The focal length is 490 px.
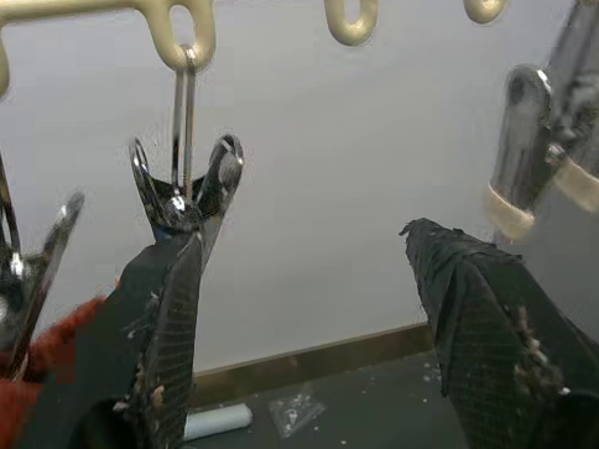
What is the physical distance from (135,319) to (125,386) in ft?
0.038

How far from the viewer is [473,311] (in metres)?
0.079

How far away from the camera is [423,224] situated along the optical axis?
0.362 feet

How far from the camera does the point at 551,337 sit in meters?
0.067

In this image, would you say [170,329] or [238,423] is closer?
[170,329]

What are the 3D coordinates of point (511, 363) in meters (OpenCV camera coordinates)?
(0.029, 0.019, 0.069)

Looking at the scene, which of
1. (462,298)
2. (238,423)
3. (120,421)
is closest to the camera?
(120,421)

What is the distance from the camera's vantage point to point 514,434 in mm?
69

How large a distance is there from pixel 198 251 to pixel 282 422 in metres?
1.019

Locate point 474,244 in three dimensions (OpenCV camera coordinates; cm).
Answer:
(3.1, 0.3, 8.9)

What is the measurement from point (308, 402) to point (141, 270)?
1072mm

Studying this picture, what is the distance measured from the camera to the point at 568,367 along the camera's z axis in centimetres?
6.3

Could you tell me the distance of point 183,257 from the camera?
0.084m

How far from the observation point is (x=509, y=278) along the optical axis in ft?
0.251

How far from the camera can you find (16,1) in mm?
130

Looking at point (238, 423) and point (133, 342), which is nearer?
point (133, 342)
